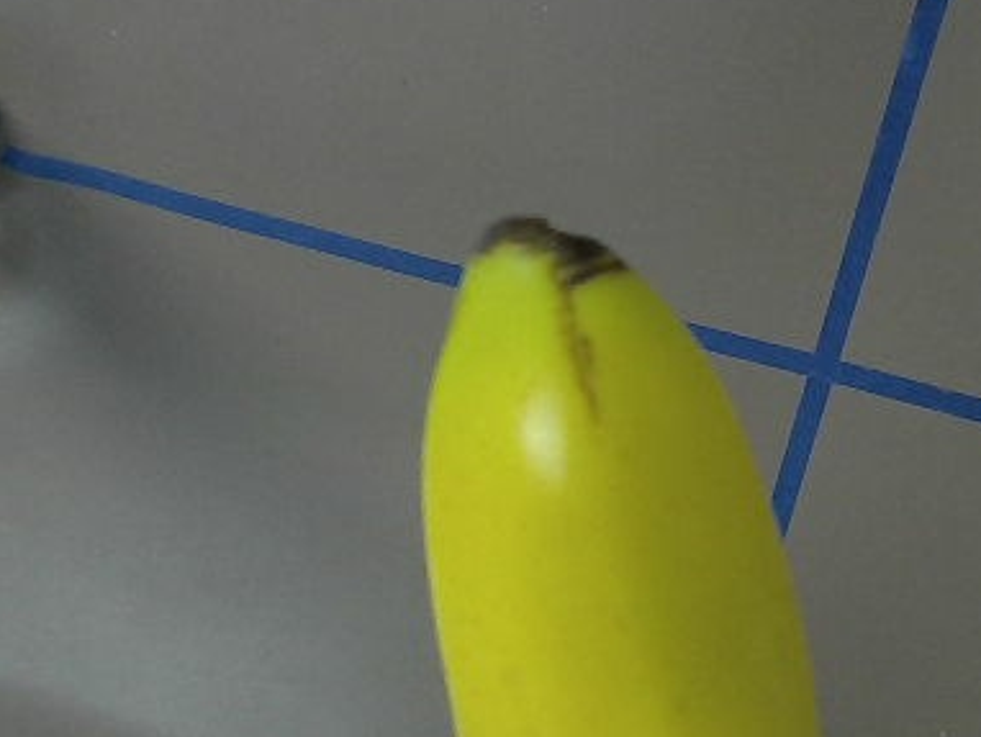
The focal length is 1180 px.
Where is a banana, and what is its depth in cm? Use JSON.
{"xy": [627, 666], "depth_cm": 12.7}
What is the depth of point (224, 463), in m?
0.553
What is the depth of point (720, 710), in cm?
12.9
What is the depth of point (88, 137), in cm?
50.8
